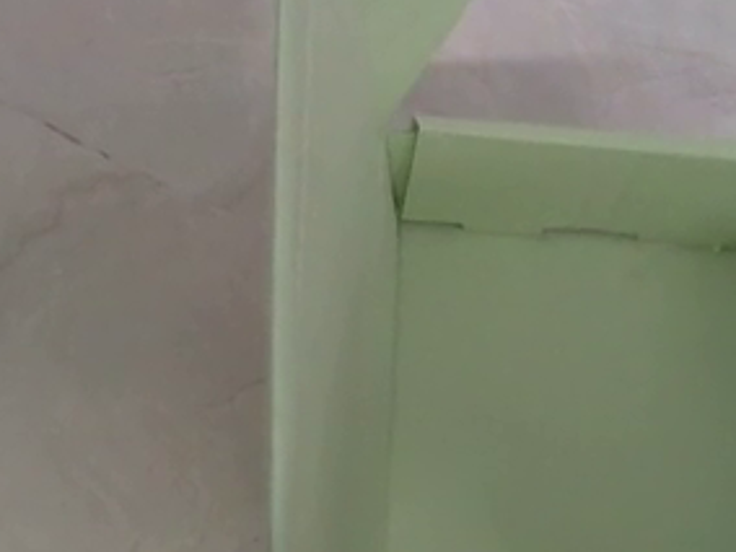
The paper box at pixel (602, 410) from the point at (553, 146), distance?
2.8 inches
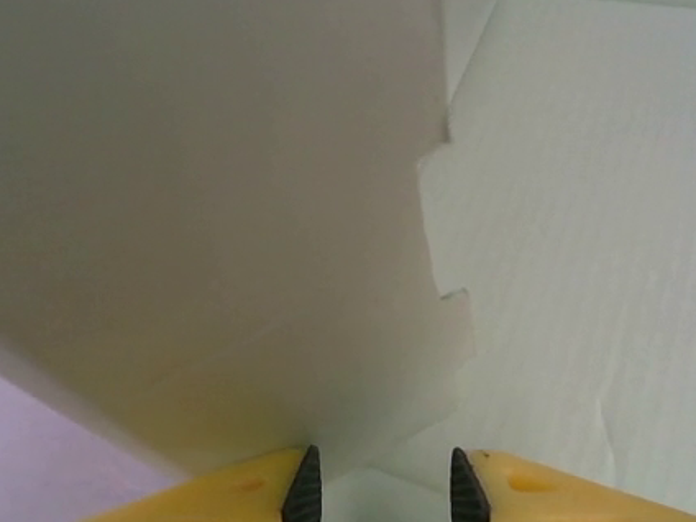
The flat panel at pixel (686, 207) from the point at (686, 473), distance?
2.3 inches
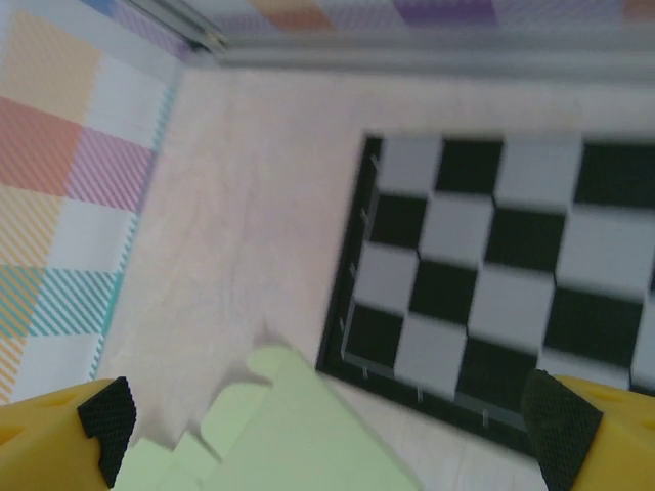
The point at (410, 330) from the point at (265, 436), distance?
7.4 inches
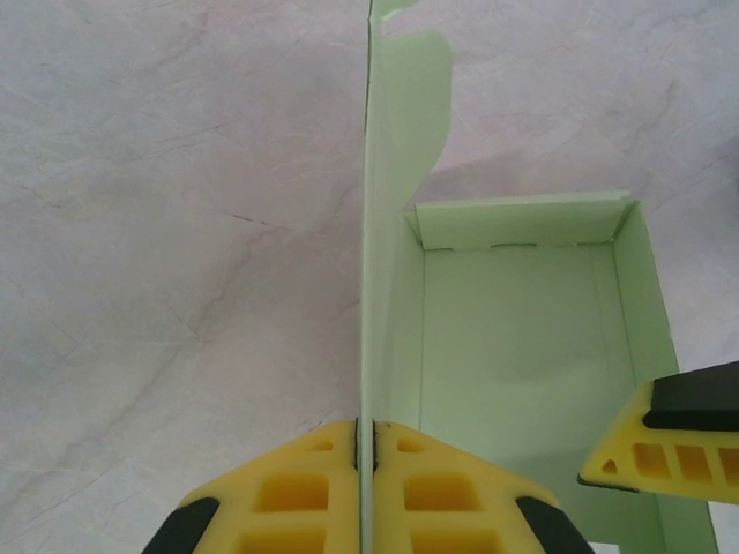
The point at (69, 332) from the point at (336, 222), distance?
5.6 inches
